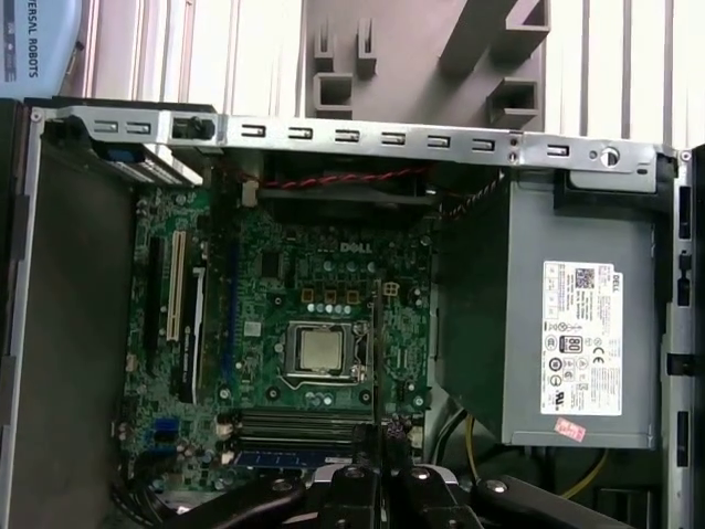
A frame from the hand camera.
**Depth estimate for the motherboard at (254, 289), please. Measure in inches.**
14.1 in.

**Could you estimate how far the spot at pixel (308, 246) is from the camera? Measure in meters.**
0.362 m.

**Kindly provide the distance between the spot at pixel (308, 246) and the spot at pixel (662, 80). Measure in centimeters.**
35.6 cm.

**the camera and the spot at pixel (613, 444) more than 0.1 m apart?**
Yes.

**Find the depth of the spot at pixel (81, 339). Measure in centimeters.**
27.4 cm.

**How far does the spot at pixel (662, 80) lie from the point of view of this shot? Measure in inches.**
15.7 in.

